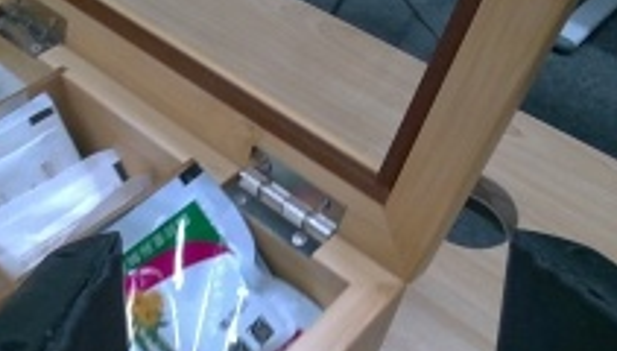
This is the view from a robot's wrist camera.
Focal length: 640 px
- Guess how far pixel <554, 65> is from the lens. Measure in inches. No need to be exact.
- About 61in.
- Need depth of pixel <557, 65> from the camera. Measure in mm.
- 1544mm.
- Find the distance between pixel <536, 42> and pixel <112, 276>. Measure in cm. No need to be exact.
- I get 11cm.
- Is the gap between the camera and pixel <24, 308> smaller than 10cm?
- yes
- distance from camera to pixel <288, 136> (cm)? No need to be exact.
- It's about 20cm away.
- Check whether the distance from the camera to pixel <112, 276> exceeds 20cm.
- no
